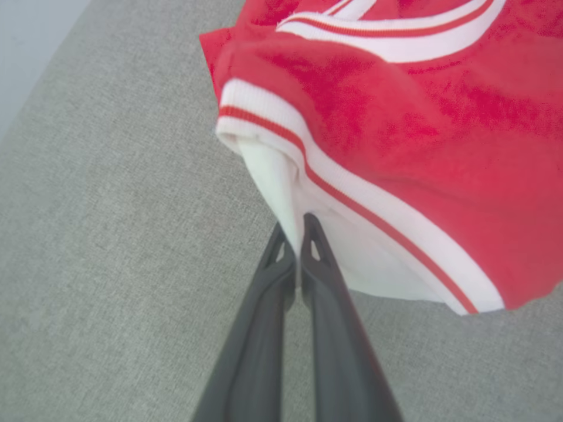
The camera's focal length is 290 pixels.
How big is the depth gap between pixel (525, 378) and pixel (346, 85)? Answer: Pixel (525, 378) is farther by 2.4 cm.
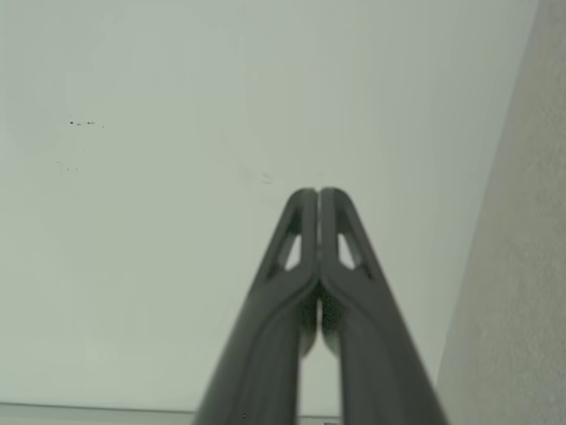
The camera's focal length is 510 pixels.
How big is the depth gap between pixel (155, 396) and pixel (558, 121)? Answer: Pixel (155, 396) is farther by 66.2 cm.
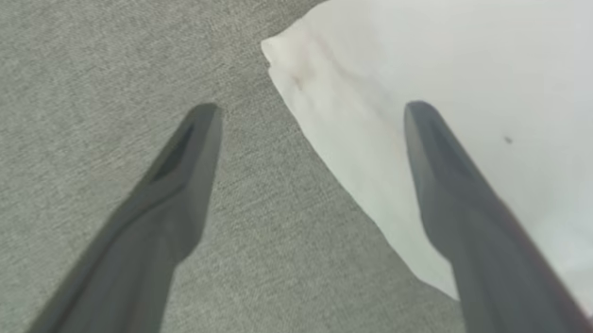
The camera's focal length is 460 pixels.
How big is the depth gap between pixel (9, 69) and pixel (393, 73)? Answer: Pixel (9, 69) is farther by 2.8 cm.
